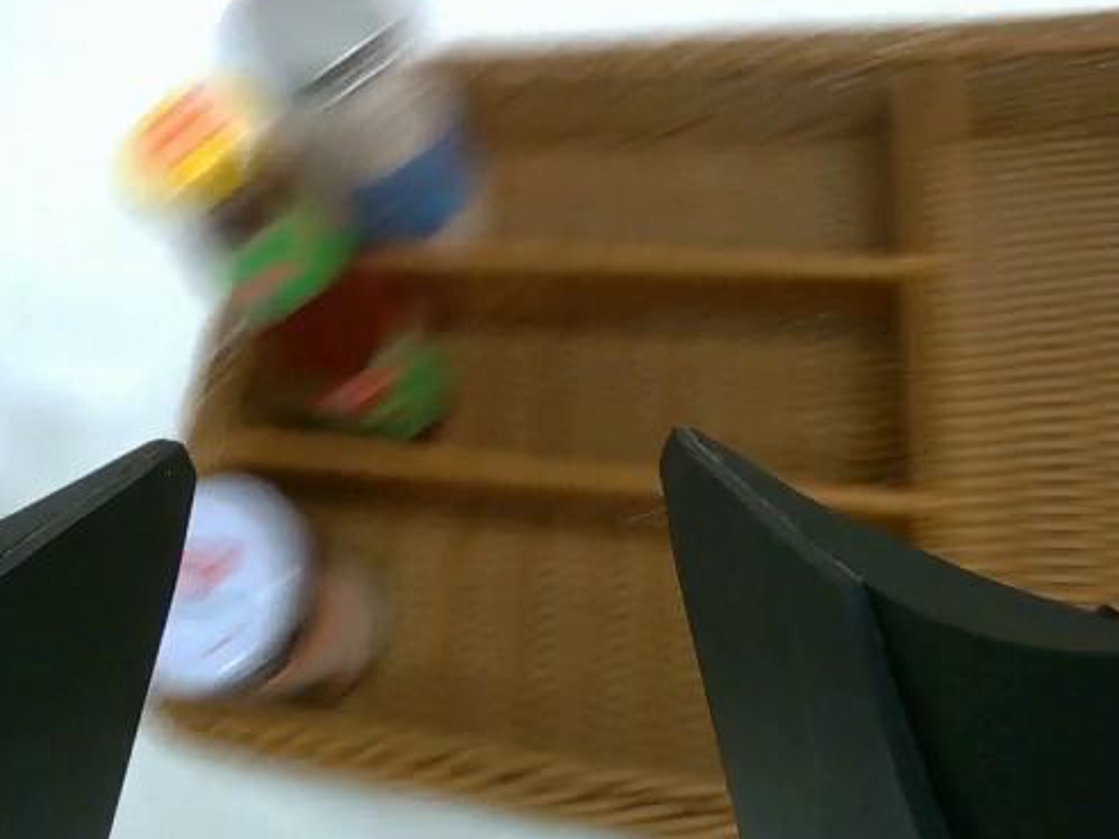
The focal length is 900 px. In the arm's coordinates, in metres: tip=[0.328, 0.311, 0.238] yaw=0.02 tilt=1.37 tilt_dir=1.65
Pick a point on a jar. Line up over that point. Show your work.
Jar: at (205, 167)
Going straight down, the gripper lands at: (592, 649)
Gap right in the image ~ -0.064 m
Gap up in the image ~ 0.090 m
Image right, in the arm's axes = (cos(yaw), sin(yaw)) = (cos(0.02), sin(0.02)) = (1.000, 0.020)
Image up, in the arm's axes = (-sin(yaw), cos(yaw)) = (-0.020, 1.000)
Move = gap right * image right + gap up * image up = -0.064 * (1.000, 0.020) + 0.090 * (-0.020, 1.000) = (-0.066, 0.089) m
Goal = tip + move = (0.328, 0.311) + (-0.066, 0.089) = (0.262, 0.400) m
Distance to move = sqrt((-0.066)**2 + 0.089**2) = 0.111 m
Lined up to begin with (within 0.02 m)? 0.111 >= 0.02, so no
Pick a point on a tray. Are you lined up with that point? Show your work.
Tray: at (897, 342)
Going straight down, the gripper lands at: (592, 649)
Gap right in the image ~ 0.127 m
Gap up in the image ~ 0.107 m
Image right, in the arm's axes = (cos(yaw), sin(yaw)) = (cos(0.02), sin(0.02)) = (1.000, 0.020)
Image up, in the arm's axes = (-sin(yaw), cos(yaw)) = (-0.020, 1.000)
Move = gap right * image right + gap up * image up = 0.127 * (1.000, 0.020) + 0.107 * (-0.020, 1.000) = (0.125, 0.110) m
Goal = tip + move = (0.328, 0.311) + (0.125, 0.110) = (0.453, 0.421) m
Distance to move = sqrt(0.125**2 + 0.110**2) = 0.167 m
Lined up (within 0.02 m)? 0.167 >= 0.02, so no
